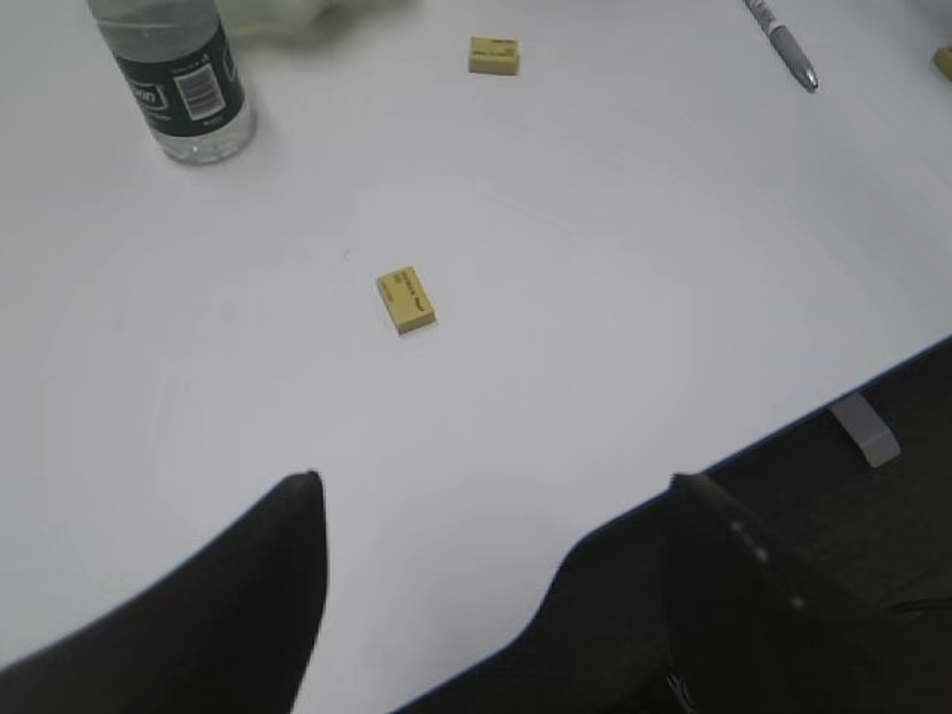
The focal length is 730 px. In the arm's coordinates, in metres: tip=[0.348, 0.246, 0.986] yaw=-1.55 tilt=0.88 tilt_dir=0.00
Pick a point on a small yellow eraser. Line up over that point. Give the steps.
Small yellow eraser: pixel (402, 289)
Where the gripper would land: (467, 659)
Offset right in the image: about -0.036 m
Offset up in the image: about 0.176 m
Image right, in the arm's axes = (cos(yaw), sin(yaw)) = (cos(-1.55), sin(-1.55)) = (0.021, -1.000)
Image up, in the arm's axes = (-sin(yaw), cos(yaw)) = (1.000, 0.021)
Move = offset right * image right + offset up * image up = -0.036 * (0.021, -1.000) + 0.176 * (1.000, 0.021) = (0.175, 0.040) m
New position = tip + move = (0.348, 0.246) + (0.175, 0.040) = (0.523, 0.286) m
Length of the move = sqrt(0.175^2 + 0.040^2) = 0.180 m
Lined up to begin with (within 0.02 m)? 0.180 >= 0.02, so no
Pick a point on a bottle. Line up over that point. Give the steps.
Bottle: pixel (167, 43)
Where the gripper would land: (467, 659)
Offset right in the image: about -0.155 m
Offset up in the image: about 0.274 m
Image right, in the arm's axes = (cos(yaw), sin(yaw)) = (cos(-1.55), sin(-1.55)) = (0.021, -1.000)
Image up, in the arm's axes = (-sin(yaw), cos(yaw)) = (1.000, 0.021)
Move = offset right * image right + offset up * image up = -0.155 * (0.021, -1.000) + 0.274 * (1.000, 0.021) = (0.271, 0.161) m
New position = tip + move = (0.348, 0.246) + (0.271, 0.161) = (0.619, 0.407) m
Length of the move = sqrt(0.271^2 + 0.161^2) = 0.315 m
Lined up to begin with (within 0.02 m)? 0.315 >= 0.02, so no
